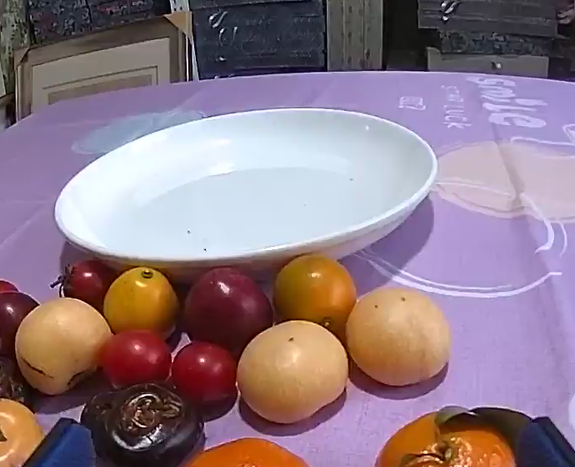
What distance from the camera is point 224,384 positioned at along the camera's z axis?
0.649 ft

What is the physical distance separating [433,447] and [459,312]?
0.12m

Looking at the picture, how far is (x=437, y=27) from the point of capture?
4.220 ft

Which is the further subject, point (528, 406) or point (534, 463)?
point (528, 406)

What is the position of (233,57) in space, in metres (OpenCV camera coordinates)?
(-0.163, -0.532, 1.476)

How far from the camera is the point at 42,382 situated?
19.9 cm

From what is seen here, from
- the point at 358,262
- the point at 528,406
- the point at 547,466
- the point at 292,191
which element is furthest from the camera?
the point at 292,191

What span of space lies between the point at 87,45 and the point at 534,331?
1576 mm

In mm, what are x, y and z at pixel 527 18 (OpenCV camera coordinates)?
(658, -613, 1227)

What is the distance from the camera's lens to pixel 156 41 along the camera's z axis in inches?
54.81

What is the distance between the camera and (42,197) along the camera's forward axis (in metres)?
0.44

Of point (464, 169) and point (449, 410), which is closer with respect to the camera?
point (449, 410)

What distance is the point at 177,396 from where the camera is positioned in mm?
187

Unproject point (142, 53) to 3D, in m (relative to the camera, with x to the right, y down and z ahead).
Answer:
(-0.426, -0.535, 1.409)

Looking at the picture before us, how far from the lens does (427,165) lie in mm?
318

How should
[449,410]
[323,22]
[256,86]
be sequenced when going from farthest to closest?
[323,22], [256,86], [449,410]

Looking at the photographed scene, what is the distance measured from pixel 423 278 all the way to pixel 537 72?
1.28m

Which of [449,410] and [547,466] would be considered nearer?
[547,466]

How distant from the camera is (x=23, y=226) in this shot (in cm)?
39.2

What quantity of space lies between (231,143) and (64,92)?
130.4 centimetres

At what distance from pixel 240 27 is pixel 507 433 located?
147.1cm

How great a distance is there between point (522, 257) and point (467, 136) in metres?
0.22

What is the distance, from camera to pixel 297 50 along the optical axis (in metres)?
1.43
